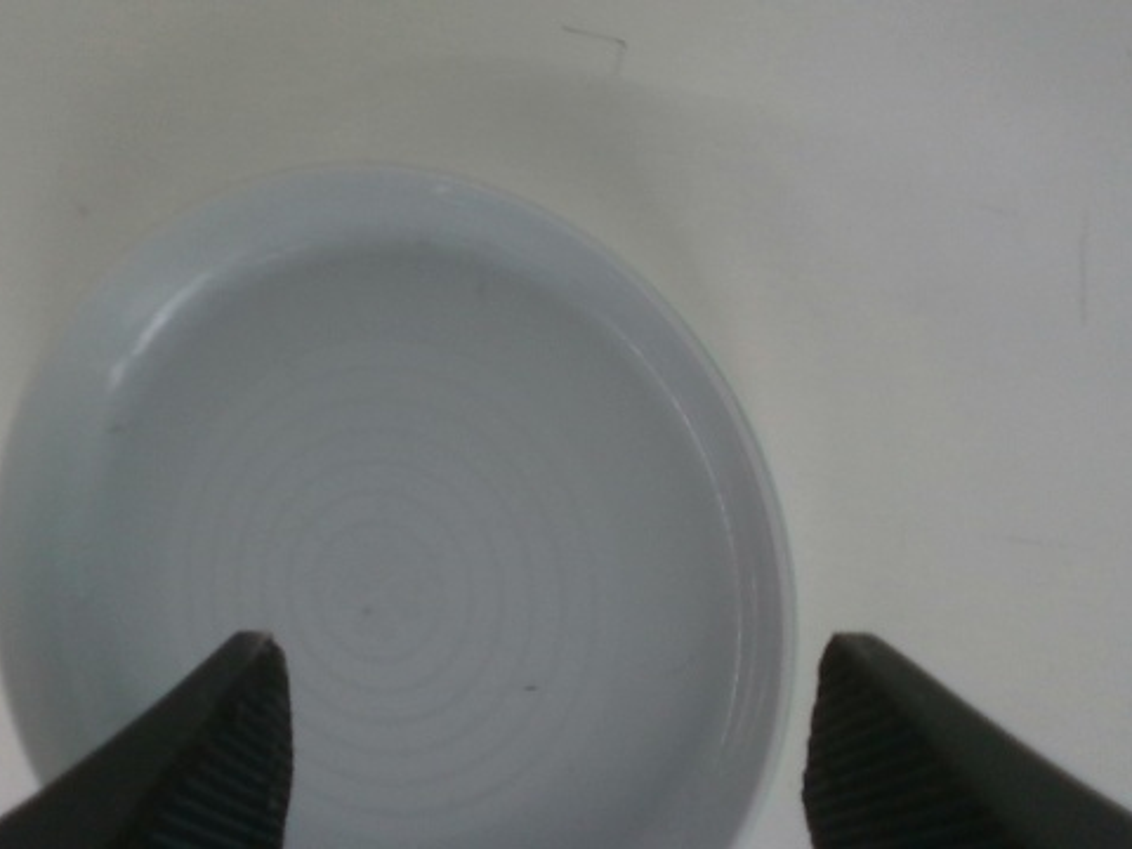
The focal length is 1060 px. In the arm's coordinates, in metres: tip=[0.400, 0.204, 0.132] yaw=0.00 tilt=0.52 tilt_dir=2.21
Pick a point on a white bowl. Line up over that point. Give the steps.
White bowl: pixel (385, 446)
Spot straight below the gripper: (691, 617)
Error right in the picture ≈ -0.067 m
Error up in the picture ≈ 0.036 m
Picture right, in the arm's axes = (cos(yaw), sin(yaw)) = (cos(0.00), sin(0.00)) = (1.000, 0.000)
Picture up, in the arm's axes = (-sin(yaw), cos(yaw)) = (0.000, 1.000)
Move = error right × picture right + error up × picture up = -0.067 × (1.000, 0.000) + 0.036 × (0.000, 1.000) = (-0.067, 0.036) m
Target = tip + move = (0.400, 0.204) + (-0.067, 0.036) = (0.333, 0.240) m
Length of the move = √((-0.067)² + 0.036²) = 0.076 m
Lined up to begin with (within 0.02 m)? 0.076 ≥ 0.02, so no
